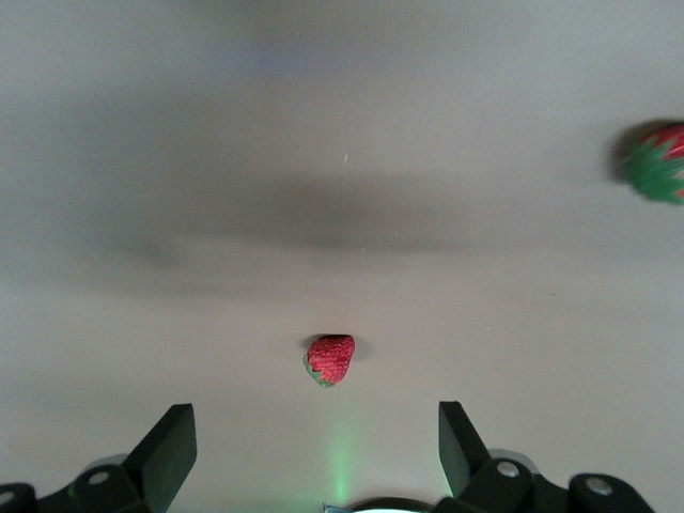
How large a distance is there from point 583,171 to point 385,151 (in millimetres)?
95

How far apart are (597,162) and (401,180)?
9.2 centimetres

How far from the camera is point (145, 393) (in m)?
0.385

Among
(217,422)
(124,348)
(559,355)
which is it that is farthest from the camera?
(217,422)

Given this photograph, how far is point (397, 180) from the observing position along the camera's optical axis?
0.209m

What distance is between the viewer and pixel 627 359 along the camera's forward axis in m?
0.283

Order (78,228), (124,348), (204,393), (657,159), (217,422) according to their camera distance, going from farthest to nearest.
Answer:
(217,422), (204,393), (124,348), (78,228), (657,159)

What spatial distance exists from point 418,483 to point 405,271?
32.6cm

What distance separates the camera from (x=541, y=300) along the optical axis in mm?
254

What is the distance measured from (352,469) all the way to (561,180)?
1.260ft

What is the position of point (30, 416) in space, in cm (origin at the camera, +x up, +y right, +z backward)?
(-17.0, -33.9, -44.2)

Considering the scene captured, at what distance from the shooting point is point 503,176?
0.201 m

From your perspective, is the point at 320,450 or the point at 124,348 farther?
the point at 320,450

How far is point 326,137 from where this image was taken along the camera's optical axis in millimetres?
197

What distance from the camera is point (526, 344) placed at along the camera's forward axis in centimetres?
28.3

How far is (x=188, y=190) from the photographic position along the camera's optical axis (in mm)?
226

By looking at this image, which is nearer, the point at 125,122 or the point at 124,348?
the point at 125,122

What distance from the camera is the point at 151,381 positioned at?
0.367 meters

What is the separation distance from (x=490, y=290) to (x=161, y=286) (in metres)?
0.215

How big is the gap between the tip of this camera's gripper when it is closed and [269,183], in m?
0.116

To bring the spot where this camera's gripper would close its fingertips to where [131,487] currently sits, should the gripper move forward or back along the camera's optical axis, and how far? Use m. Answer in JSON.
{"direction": "back", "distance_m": 0.064}

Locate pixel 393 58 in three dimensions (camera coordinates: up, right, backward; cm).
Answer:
(8.3, 2.0, -17.1)

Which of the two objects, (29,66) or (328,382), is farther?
(328,382)

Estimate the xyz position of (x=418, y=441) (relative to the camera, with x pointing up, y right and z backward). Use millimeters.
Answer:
(-176, 70, -394)

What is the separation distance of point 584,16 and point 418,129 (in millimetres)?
74

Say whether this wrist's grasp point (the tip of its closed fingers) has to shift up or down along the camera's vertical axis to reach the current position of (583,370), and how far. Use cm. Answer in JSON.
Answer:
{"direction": "down", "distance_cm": 2.1}

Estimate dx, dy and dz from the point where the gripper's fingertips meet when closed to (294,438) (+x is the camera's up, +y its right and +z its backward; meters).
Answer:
(-0.123, -0.040, -0.253)
